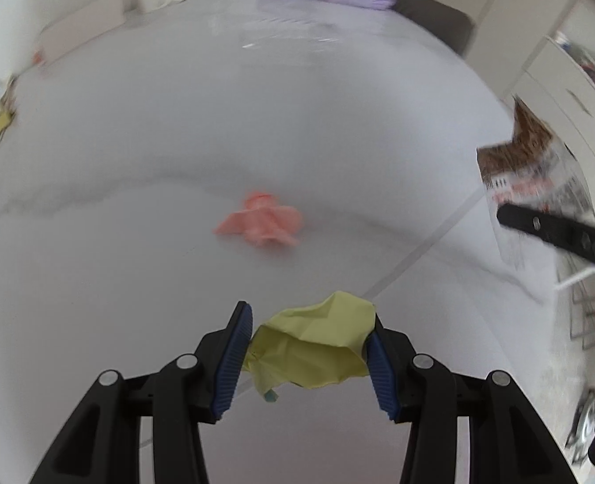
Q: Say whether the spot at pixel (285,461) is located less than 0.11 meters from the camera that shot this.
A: no
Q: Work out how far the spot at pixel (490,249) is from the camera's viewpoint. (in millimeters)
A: around 234 millimeters
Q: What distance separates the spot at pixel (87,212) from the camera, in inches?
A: around 7.6 inches
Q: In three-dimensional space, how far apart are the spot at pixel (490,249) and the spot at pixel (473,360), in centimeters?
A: around 11.7 centimeters
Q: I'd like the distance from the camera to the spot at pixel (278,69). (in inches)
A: around 11.5 inches
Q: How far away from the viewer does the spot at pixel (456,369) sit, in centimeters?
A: around 18.4 centimeters
